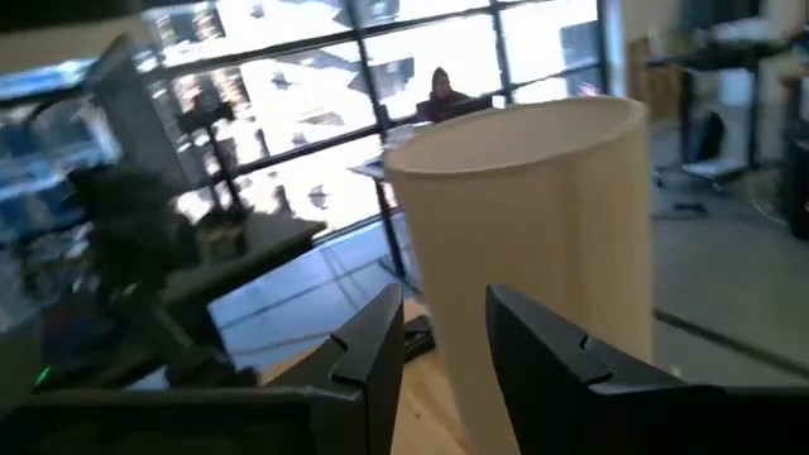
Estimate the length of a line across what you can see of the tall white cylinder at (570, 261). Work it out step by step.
True span ~ 14.1 cm
Opposite edges: (428, 303), (650, 238)
Span in pixels = sqrt((650 - 428)**2 + (303 - 238)**2) = 231 px
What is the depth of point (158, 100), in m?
0.855
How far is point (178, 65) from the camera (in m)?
3.055
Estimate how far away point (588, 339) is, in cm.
7.2
